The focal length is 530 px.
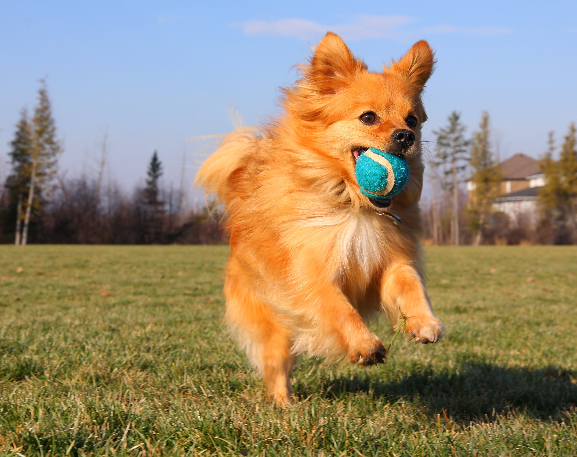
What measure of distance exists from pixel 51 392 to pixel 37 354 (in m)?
0.95

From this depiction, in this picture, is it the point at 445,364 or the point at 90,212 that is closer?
the point at 445,364

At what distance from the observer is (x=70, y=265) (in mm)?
14594

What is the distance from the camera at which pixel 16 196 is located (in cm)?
4212

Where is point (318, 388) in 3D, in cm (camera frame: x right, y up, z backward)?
(22, -121, -395)

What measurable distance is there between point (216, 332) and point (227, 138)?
220 centimetres

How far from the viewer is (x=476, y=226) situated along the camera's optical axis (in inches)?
1986

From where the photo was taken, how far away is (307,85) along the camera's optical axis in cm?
371

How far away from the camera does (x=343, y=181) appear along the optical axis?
3.44 m

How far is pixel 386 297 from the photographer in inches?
129

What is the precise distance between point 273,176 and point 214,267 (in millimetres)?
11513

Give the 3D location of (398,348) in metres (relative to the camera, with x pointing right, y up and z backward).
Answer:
(1.08, -1.18, -5.18)

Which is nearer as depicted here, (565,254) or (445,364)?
(445,364)

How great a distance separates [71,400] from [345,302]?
1652 millimetres

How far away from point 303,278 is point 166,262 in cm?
1413

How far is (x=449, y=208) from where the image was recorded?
5781 cm

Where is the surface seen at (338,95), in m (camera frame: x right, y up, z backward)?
(0.34, 0.90, -3.55)

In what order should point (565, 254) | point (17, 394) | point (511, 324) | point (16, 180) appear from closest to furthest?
1. point (17, 394)
2. point (511, 324)
3. point (565, 254)
4. point (16, 180)

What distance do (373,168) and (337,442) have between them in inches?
60.2

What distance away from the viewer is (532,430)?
284 centimetres

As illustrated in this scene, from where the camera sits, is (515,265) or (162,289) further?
(515,265)

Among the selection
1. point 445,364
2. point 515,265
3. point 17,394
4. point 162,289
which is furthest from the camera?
point 515,265

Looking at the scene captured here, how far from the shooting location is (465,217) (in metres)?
52.3
